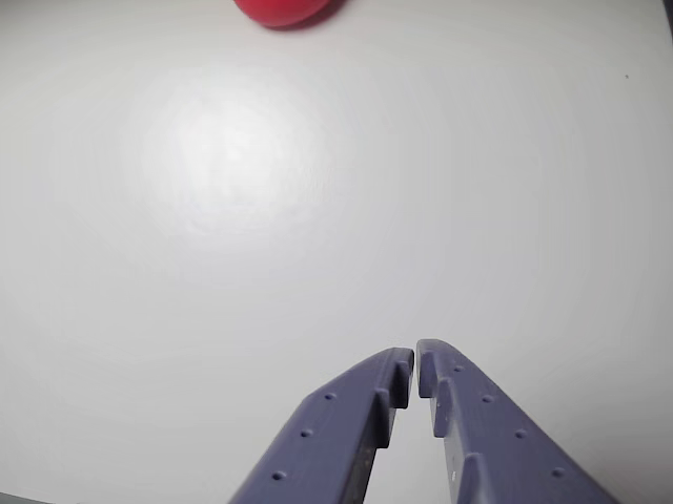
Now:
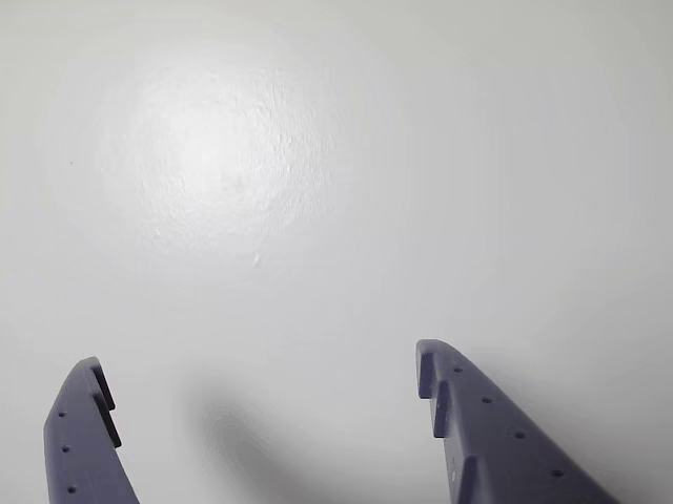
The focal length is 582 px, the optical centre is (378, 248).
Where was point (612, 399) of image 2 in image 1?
[529, 362]
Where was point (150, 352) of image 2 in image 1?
[235, 332]
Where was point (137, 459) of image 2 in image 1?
[222, 403]
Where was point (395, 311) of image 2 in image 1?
[389, 304]
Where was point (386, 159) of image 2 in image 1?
[383, 211]
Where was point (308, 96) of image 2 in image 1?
[334, 169]
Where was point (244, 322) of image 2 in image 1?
[297, 312]
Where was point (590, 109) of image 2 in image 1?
[517, 174]
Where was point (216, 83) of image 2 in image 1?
[273, 158]
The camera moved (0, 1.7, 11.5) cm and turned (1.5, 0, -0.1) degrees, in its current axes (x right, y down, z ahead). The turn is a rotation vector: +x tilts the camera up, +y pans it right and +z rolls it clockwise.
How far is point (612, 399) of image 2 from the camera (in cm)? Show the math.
In image 1: (529, 362)
Lens distortion: too large to triangulate
Depth by eye ~ 17.4 cm
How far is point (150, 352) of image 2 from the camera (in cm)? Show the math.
In image 1: (235, 332)
Lens distortion: too large to triangulate
Depth by eye ~ 17.3 cm
